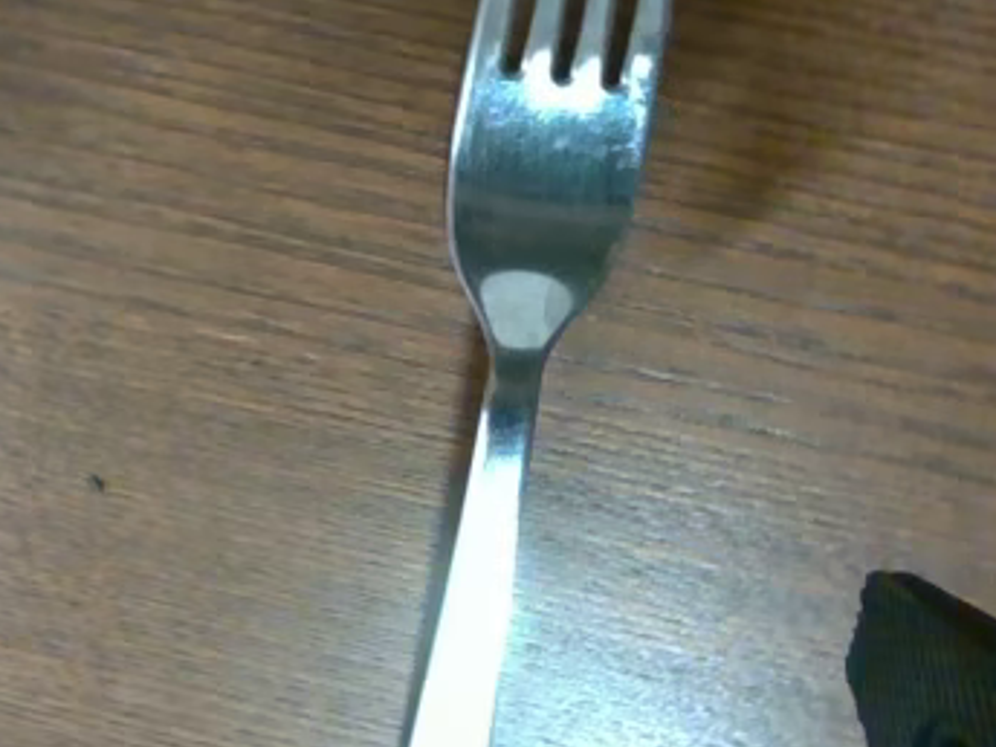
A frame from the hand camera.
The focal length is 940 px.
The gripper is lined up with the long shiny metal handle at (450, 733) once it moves zero inches right and two inches down.
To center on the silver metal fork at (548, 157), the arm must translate right.
